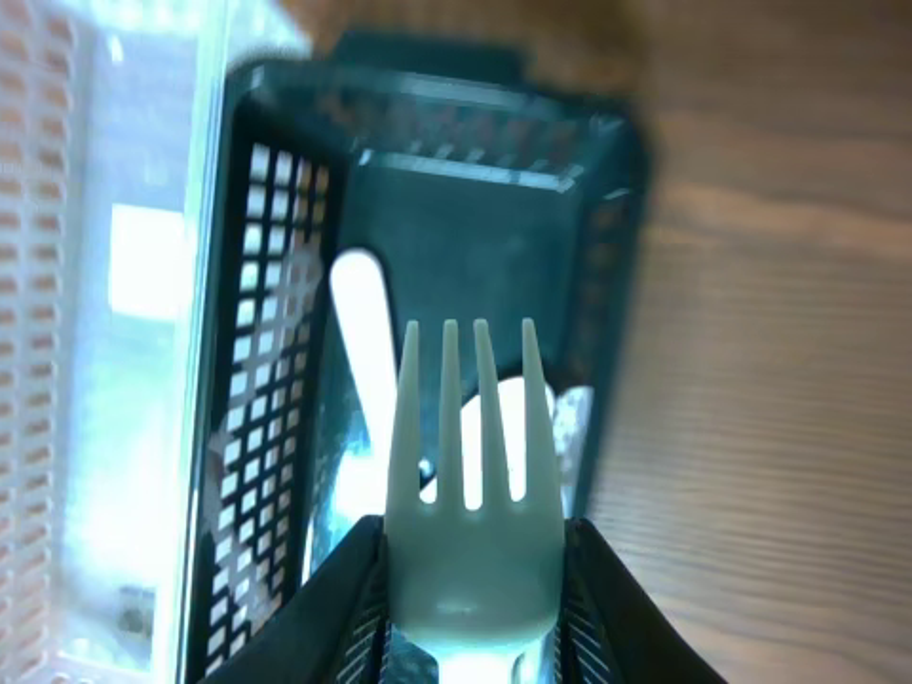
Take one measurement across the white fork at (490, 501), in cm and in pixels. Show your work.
Actual size ≈ 2.5 cm
Opposite edges: (386, 503), (558, 500)
Size in pixels = √((558 - 386)² + (503 - 500)²) = 172 px
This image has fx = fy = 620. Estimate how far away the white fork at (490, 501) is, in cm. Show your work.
Distance = focal length × actual size / size in pixels = 620 × 2.5 / 172 = 9.0 cm
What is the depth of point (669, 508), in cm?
26.7
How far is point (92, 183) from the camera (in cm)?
27.4
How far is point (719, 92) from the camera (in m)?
0.241
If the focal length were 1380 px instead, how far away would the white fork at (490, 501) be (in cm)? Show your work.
Distance = focal length × actual size / size in pixels = 1380 × 2.5 / 172 = 20.1 cm
